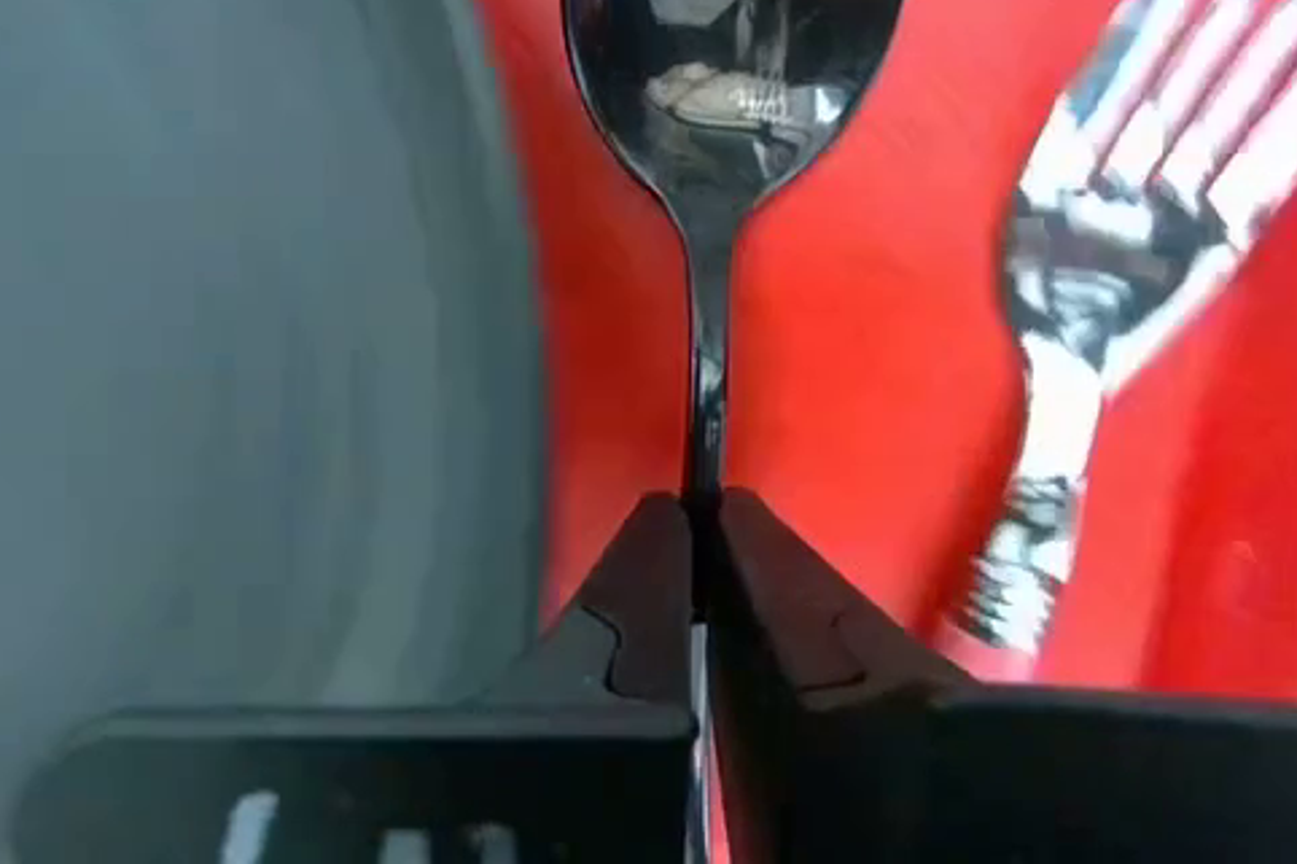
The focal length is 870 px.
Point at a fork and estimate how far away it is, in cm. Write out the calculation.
Pixel: (1223, 74)
Edge pixels: (1022, 178), (1217, 292)
Apparent size = sqrt((1217 - 1022)^2 + (292 - 178)^2) = 226 px
Physical size ≈ 2.8 cm
Depth = focal length * physical size / apparent size = 870 * 2.8 / 226 = 10.8 cm
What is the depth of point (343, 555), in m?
0.131
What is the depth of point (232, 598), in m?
0.136
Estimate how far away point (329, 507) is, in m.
0.130
